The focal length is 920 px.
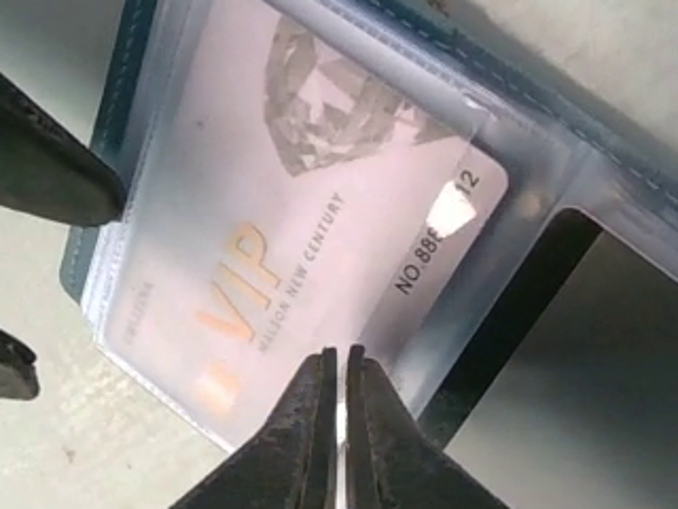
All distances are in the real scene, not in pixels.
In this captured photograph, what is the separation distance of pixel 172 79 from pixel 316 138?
0.029 metres

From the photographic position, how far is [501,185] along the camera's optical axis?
0.131m

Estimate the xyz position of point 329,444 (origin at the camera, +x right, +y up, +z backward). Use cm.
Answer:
(-0.1, -2.3, -10.8)

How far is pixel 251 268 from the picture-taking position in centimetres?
16.0

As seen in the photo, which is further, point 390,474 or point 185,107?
point 185,107

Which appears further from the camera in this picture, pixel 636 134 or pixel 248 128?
pixel 248 128

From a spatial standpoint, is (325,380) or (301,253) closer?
(325,380)

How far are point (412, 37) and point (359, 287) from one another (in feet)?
0.133

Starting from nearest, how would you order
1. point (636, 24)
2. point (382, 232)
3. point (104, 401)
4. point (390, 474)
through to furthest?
point (390, 474), point (636, 24), point (382, 232), point (104, 401)

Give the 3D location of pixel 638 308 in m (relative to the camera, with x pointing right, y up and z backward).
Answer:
(0.042, -0.008, -0.127)

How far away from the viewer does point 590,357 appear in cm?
13.3

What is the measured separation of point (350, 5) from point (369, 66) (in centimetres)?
1.0

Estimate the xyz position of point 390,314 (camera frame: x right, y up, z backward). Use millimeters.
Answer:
(8, -10, -148)

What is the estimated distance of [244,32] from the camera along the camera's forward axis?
5.67 inches

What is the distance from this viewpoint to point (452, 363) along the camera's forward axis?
0.146 meters

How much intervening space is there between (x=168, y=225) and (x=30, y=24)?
2.16 inches

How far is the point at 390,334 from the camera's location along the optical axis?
0.150 meters

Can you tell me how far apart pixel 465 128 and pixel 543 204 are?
1.6cm

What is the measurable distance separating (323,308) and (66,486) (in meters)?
0.129

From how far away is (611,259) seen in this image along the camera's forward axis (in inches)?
4.97

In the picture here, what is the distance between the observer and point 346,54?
137 millimetres

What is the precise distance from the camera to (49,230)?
0.209 metres

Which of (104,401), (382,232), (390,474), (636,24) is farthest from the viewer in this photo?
(104,401)
